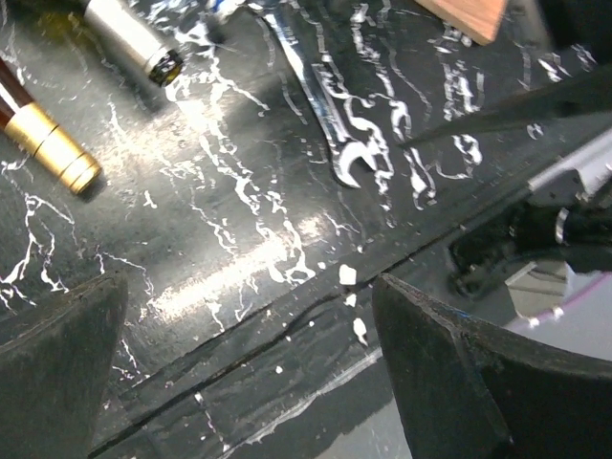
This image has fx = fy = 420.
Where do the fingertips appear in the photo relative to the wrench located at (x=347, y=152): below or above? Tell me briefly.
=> The fingertips appear below the wrench located at (x=347, y=152) in the photo.
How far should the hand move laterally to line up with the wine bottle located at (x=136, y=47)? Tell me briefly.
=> Just about 7.9 centimetres to the left.
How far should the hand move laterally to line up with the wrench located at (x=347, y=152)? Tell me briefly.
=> Just about 9.2 centimetres to the right.
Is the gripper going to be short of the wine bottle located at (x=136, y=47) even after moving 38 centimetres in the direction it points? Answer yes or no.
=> No.
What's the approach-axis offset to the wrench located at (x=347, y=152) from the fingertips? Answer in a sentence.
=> That'd be 23.1 centimetres.
